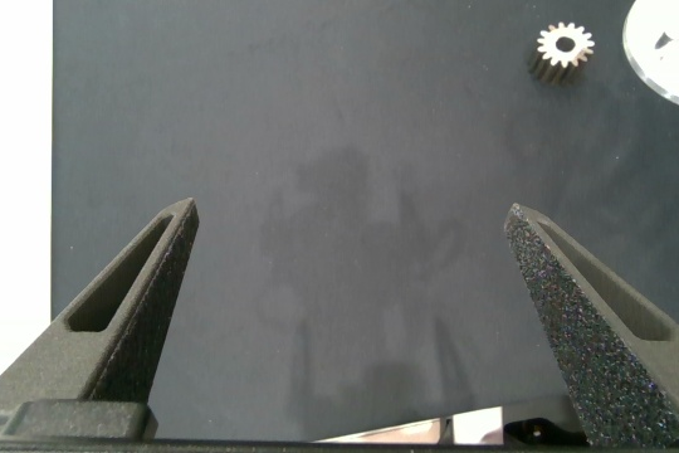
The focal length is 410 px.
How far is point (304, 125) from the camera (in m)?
0.36
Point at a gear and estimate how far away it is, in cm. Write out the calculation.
Pixel: (565, 43)
Opposite edges: (539, 45), (585, 62)
Apparent size = √((585 − 539)² + (62 − 45)²) = 49 px
Physical size ≈ 3.7 cm
Distance = focal length × physical size ÷ apparent size = 410 × 3.7 ÷ 49 = 31.0 cm
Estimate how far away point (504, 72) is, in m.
0.35
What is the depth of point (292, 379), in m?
0.31
